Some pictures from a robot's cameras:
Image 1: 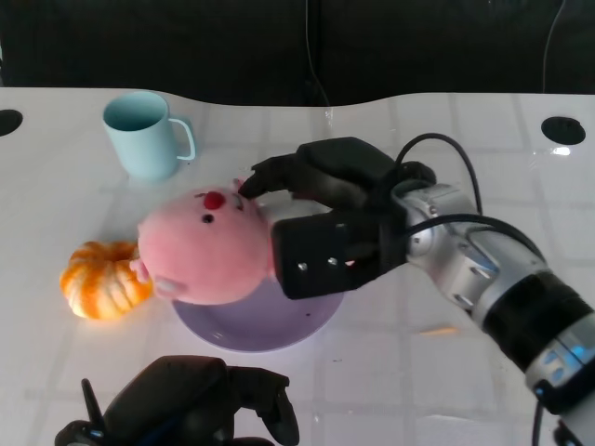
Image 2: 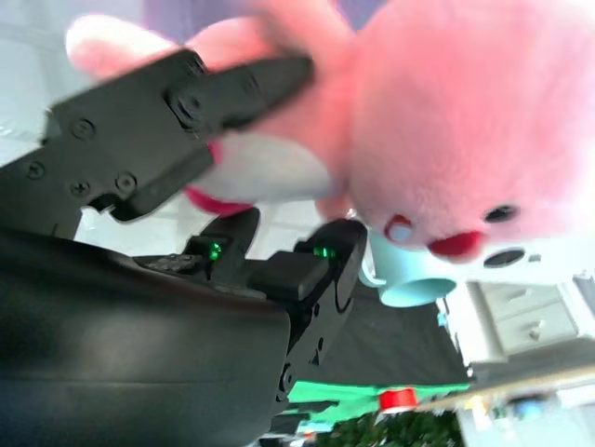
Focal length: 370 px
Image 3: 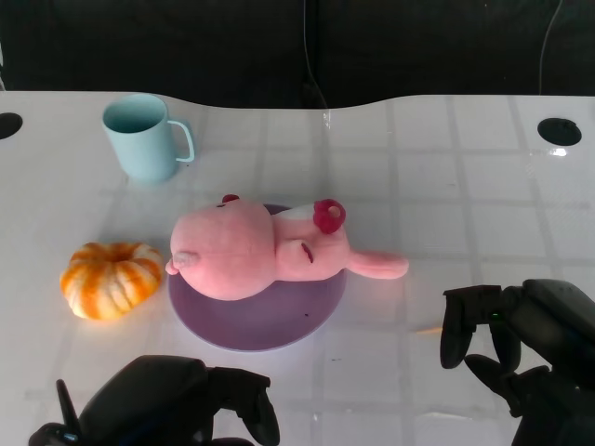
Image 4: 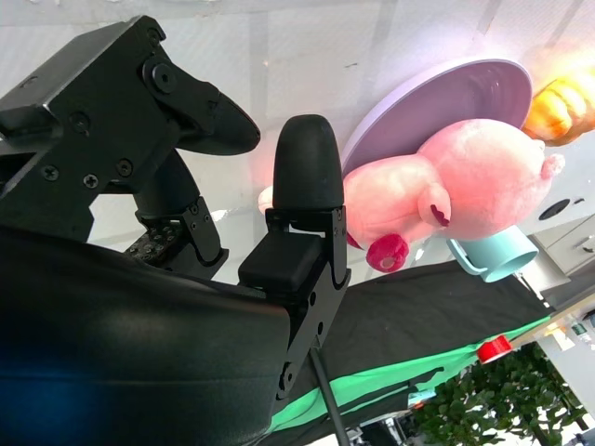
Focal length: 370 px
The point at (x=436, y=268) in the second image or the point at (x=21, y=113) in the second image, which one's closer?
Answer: the point at (x=21, y=113) in the second image
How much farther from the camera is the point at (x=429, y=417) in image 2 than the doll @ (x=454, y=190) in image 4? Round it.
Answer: 11 feet
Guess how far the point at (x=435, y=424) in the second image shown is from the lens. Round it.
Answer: 12 feet
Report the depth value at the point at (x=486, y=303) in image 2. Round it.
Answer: 6 feet
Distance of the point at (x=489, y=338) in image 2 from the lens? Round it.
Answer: 6 feet
